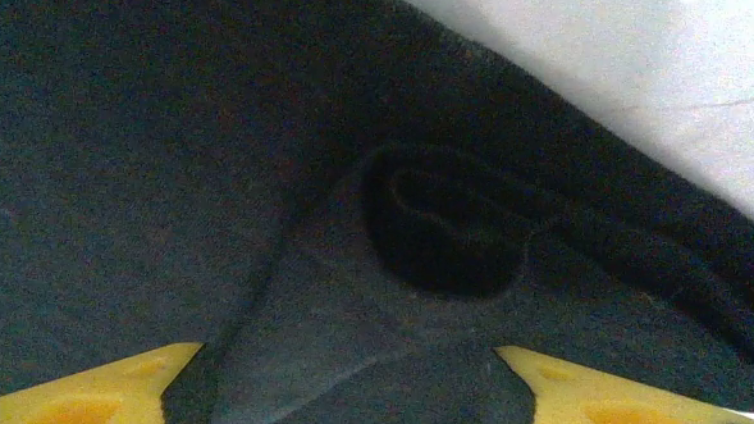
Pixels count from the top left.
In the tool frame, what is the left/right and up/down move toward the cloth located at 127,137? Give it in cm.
4.4 to the left / 3.7 up
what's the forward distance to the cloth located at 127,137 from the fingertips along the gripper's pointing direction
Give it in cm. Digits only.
2.4
